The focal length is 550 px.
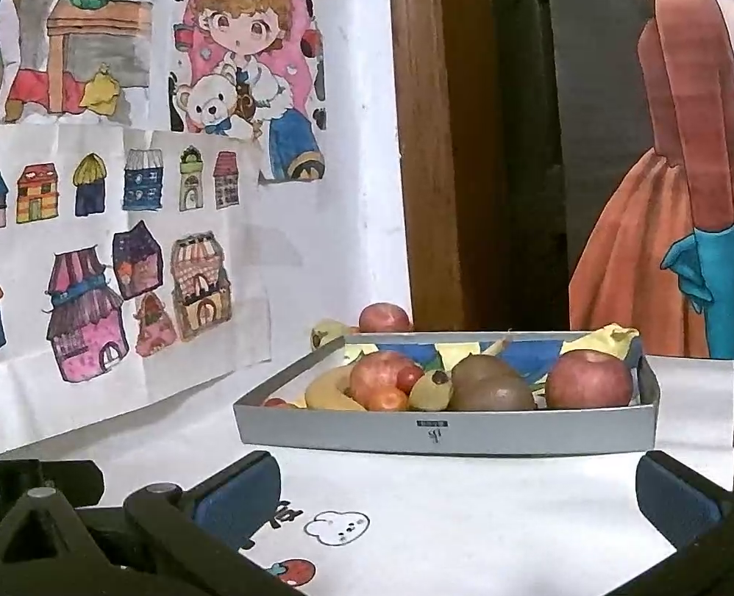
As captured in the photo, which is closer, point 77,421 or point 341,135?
point 77,421

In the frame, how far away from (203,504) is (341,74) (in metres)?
0.741

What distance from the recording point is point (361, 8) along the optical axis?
74.9cm

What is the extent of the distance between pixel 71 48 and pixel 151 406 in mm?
346

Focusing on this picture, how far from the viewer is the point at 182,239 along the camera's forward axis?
0.535m

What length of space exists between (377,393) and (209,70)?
0.391 meters

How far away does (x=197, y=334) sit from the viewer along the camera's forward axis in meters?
0.547

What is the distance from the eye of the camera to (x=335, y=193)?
750 millimetres

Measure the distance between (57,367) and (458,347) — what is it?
17.27 inches

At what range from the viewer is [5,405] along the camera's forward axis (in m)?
0.372

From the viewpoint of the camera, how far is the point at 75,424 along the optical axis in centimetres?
42.2

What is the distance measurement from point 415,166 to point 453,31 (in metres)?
0.210

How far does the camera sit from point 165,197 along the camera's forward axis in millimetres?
517

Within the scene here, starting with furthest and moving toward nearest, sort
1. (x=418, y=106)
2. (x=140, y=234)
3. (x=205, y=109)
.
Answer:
1. (x=418, y=106)
2. (x=205, y=109)
3. (x=140, y=234)

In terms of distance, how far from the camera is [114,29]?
1.459 feet

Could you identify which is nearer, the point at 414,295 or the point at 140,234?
the point at 140,234

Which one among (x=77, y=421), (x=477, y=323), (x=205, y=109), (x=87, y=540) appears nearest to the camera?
(x=87, y=540)

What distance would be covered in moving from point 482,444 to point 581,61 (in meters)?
0.691

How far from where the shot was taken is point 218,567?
0.066m

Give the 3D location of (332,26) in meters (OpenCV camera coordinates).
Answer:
(-0.061, -0.388, 0.720)

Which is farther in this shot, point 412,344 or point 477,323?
point 477,323

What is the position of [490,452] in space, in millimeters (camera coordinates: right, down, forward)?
(90, 115, 390)

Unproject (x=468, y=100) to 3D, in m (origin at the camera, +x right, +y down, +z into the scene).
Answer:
(0.140, -0.291, 0.761)
